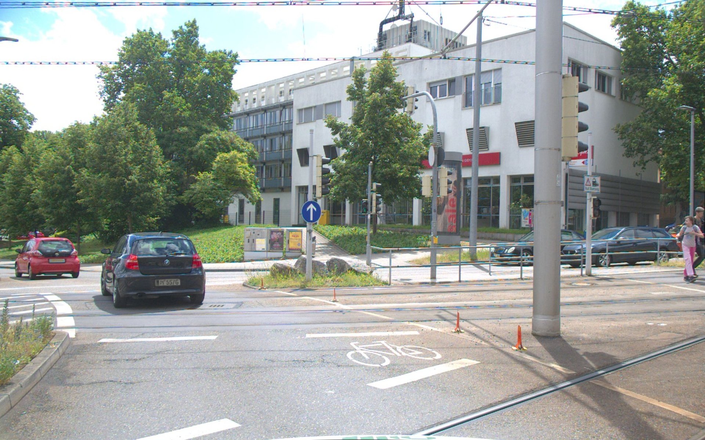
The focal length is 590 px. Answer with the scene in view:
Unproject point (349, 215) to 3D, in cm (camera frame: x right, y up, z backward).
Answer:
(-71, 8, -4932)

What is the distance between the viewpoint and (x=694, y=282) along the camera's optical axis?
571 inches

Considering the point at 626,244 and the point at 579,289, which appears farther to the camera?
the point at 626,244

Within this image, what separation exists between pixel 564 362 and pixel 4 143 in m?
77.7

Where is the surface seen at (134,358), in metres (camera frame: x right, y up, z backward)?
(-2.78, -1.69, -7.37)

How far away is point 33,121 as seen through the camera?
73.5 metres

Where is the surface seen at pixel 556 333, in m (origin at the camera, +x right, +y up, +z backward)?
(2.65, -1.49, -7.92)

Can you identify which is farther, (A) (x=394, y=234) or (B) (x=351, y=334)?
(A) (x=394, y=234)

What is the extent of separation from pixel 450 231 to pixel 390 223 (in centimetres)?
1178

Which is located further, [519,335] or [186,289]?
[186,289]

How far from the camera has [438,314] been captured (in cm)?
1068

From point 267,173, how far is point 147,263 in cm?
6083

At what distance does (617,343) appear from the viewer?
307 inches

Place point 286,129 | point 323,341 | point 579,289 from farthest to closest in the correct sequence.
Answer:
point 286,129 → point 579,289 → point 323,341

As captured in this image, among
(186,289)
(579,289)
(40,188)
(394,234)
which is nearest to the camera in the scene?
(186,289)

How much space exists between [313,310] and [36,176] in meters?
36.6

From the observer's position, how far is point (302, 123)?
5436 cm

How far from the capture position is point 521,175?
3799 centimetres

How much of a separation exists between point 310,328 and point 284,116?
60.7 meters

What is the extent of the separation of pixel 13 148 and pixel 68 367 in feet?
236

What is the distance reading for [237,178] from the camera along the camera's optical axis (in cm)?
4846

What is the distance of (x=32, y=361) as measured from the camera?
21.1 feet

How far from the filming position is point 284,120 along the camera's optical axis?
6826 cm
